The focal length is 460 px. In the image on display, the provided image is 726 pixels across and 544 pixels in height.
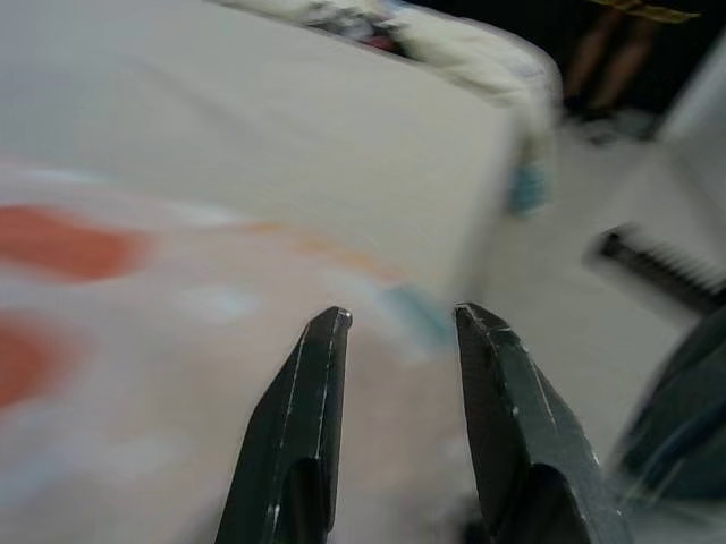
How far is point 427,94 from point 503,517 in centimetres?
78.4

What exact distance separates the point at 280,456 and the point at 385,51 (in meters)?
0.920

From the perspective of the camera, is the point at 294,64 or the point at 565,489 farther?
the point at 294,64

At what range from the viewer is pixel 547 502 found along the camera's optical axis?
2.61 inches

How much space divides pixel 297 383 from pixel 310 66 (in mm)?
778

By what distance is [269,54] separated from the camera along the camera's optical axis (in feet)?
2.507

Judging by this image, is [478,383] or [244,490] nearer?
[244,490]

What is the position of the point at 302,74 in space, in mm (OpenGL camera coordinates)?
(-105, 323, -751)

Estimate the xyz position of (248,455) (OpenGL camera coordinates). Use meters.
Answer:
(-0.018, -0.027, -0.070)

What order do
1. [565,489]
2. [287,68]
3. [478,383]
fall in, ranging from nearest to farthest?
[565,489] → [478,383] → [287,68]

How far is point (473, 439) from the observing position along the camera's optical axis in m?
0.089

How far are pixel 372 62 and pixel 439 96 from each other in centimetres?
13.6

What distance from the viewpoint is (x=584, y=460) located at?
6.7cm

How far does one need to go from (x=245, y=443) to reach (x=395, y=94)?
766mm

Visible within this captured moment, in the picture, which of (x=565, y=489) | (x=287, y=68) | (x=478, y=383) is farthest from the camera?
(x=287, y=68)

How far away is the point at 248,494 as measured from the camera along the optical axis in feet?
0.210

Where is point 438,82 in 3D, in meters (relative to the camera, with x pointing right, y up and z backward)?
(0.124, 0.333, -0.806)

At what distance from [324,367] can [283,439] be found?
16mm

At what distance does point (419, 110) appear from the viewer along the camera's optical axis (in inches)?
29.89

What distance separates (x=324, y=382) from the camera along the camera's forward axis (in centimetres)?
8.0

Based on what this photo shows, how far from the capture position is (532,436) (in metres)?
0.068

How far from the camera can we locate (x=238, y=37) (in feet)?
2.569
